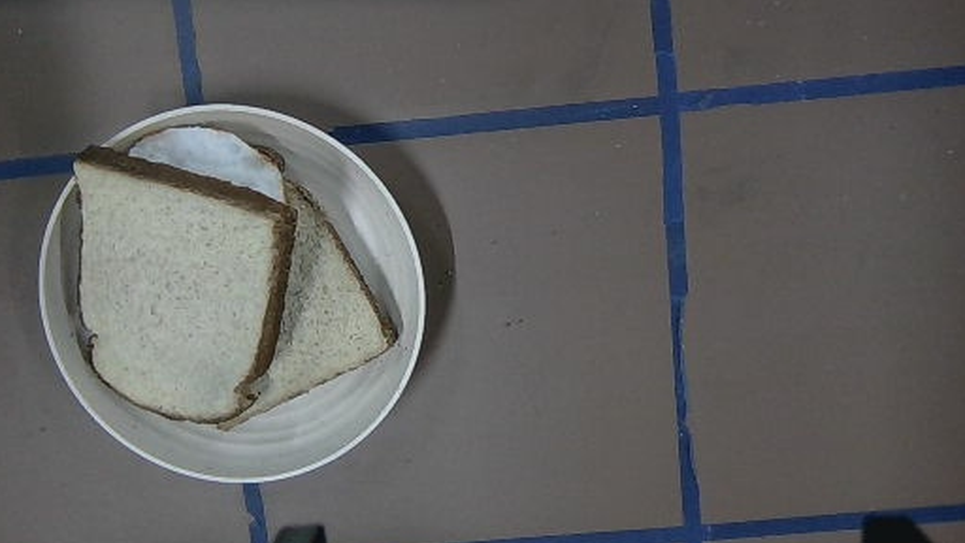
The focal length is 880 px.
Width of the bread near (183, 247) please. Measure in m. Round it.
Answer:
0.11 meters
